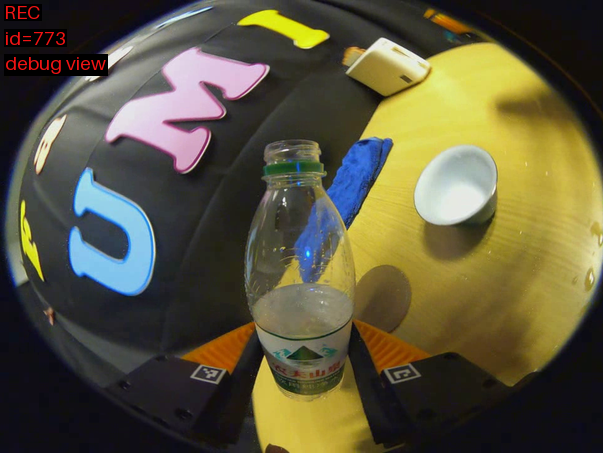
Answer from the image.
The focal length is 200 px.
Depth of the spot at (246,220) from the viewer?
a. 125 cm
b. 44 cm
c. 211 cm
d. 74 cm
b
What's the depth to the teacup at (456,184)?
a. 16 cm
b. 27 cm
a
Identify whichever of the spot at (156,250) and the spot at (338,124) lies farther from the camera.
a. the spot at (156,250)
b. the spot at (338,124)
b
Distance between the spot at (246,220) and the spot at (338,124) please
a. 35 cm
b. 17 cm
a
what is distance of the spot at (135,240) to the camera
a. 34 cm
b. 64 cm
a
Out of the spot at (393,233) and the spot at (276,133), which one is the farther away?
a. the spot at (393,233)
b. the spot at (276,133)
b
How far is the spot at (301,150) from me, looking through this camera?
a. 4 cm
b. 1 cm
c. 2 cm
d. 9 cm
d
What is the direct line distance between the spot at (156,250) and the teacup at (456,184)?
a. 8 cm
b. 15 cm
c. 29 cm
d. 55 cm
d
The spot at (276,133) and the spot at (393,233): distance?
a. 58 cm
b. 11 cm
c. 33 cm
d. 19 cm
c
